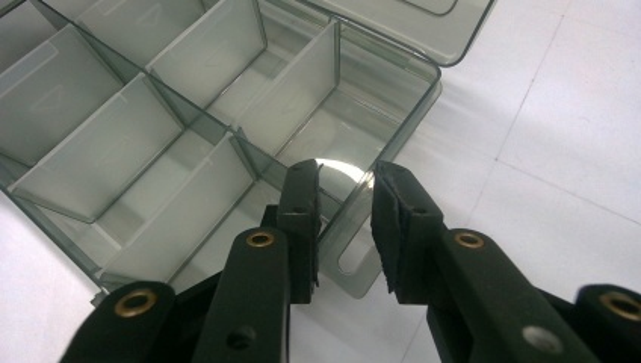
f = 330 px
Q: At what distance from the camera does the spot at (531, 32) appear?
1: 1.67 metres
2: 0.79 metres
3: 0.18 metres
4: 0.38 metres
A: 3
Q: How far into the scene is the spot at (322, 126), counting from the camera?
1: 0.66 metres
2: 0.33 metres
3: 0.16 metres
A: 3
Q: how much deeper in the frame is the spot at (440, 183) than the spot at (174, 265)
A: 0.03 metres
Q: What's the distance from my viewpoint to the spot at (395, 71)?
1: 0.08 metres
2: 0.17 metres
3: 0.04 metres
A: 2
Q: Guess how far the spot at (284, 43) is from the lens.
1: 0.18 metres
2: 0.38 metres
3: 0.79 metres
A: 1
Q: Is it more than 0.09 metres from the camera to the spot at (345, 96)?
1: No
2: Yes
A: 2
